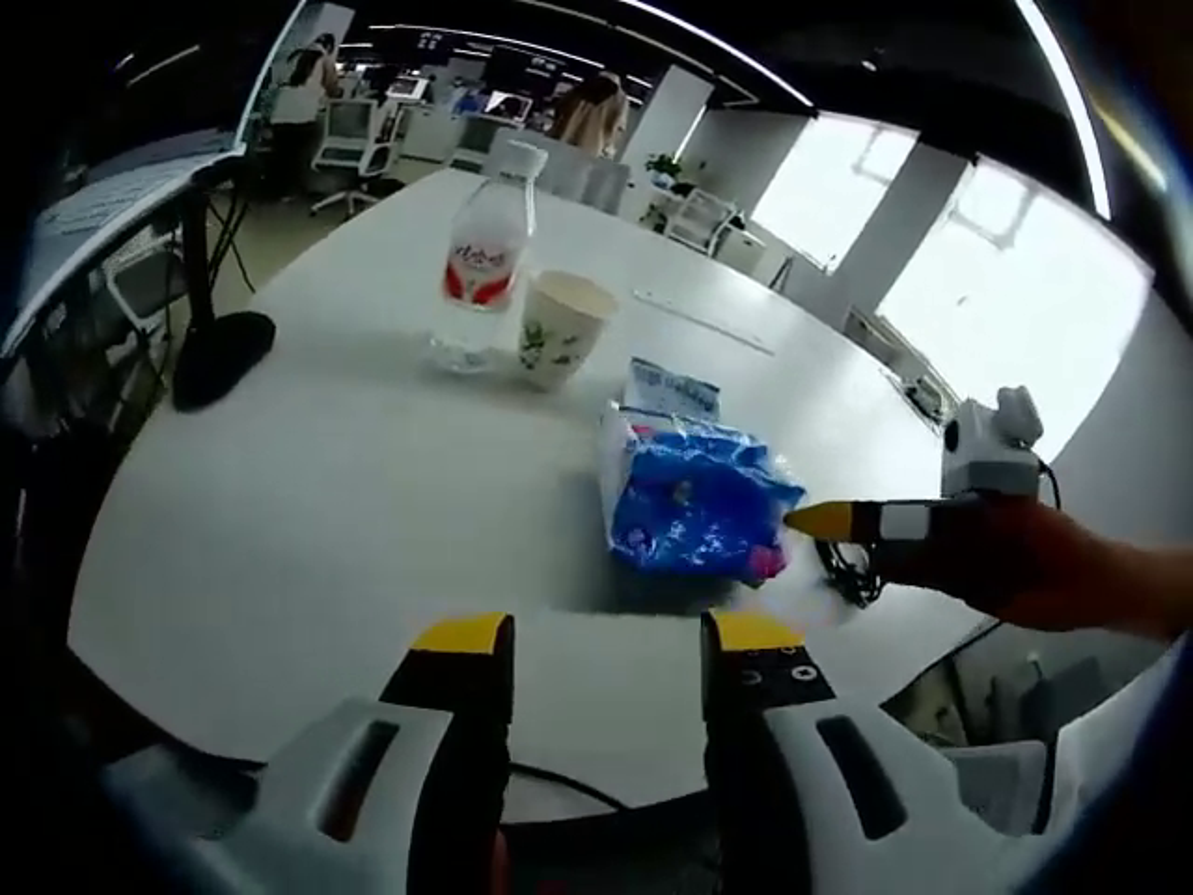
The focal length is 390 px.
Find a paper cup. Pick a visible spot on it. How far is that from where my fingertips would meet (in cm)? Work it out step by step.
Where the fingertips would meet: pixel (600, 596), depth ≈ 12.4 cm
Paper cup: pixel (560, 327), depth ≈ 26.8 cm
Ahead = object depth - fingertip depth = 26.8 - 12.4 = 14.4 cm
Right of the fingertips ≈ -3.2 cm
Down from the fingertips ≈ -13.3 cm
Straight-line distance = sqrt(ahead^2 + right^2 + down^2) = sqrt(14.4^2 + (-3.2)^2 + (-13.3)^2) = 19.9 cm
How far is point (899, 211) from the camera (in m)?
2.111
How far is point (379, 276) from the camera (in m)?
0.334
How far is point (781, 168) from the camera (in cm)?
346.2
